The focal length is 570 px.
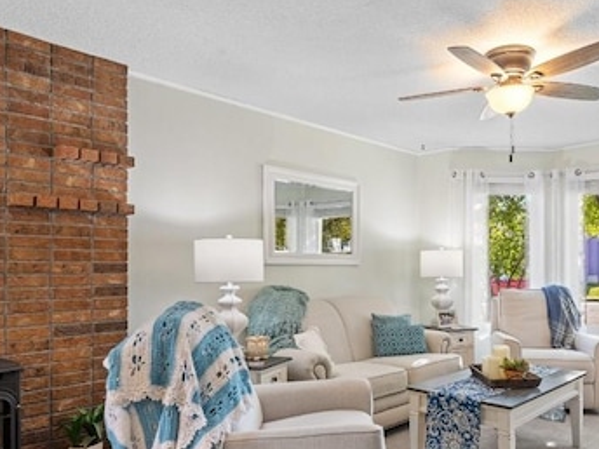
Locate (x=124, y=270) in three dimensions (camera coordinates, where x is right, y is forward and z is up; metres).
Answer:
(-1.06, 3.73, -0.30)

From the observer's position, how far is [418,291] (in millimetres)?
5900

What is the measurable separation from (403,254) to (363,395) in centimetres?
318

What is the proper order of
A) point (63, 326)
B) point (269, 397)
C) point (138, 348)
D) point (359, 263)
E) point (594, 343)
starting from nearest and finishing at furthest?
point (138, 348)
point (269, 397)
point (63, 326)
point (594, 343)
point (359, 263)

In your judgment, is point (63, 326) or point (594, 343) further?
point (594, 343)

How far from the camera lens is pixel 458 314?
5.67 metres

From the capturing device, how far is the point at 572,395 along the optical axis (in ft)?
11.1

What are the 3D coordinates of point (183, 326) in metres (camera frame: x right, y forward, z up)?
(-0.41, 2.12, -0.37)

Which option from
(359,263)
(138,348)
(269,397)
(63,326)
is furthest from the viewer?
(359,263)

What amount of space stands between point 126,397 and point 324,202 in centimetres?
331

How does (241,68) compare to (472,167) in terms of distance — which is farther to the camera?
(472,167)

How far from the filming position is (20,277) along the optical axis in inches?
130

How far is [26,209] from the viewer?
11.0 feet

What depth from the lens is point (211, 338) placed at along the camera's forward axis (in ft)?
7.10

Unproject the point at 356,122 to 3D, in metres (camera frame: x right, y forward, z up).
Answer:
(0.51, 4.96, 0.87)

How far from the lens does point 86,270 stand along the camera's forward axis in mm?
3550

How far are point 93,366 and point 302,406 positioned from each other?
57.1 inches

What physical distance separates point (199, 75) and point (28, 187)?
4.12ft

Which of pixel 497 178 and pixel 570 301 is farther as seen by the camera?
pixel 497 178

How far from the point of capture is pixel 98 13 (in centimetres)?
307

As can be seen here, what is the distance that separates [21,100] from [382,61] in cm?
201

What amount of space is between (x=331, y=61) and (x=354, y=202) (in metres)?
2.02

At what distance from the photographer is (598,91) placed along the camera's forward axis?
291cm
